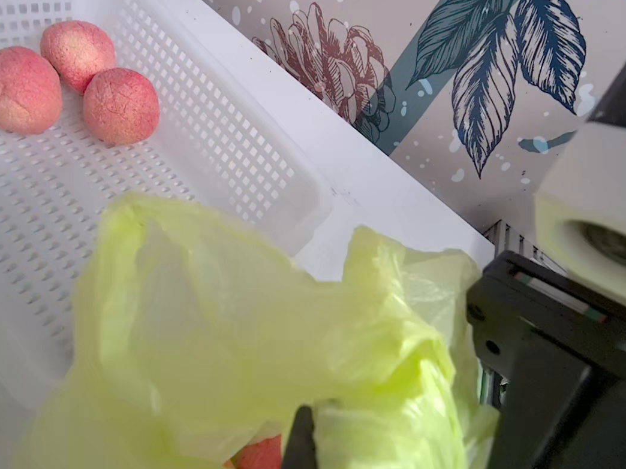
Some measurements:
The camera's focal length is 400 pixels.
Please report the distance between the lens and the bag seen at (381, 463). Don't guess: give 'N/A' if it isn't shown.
0.082 m
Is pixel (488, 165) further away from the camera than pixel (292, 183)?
Yes
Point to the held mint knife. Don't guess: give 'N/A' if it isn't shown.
N/A
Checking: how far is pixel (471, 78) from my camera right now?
0.603 m
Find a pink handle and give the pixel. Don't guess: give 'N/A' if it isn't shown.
N/A
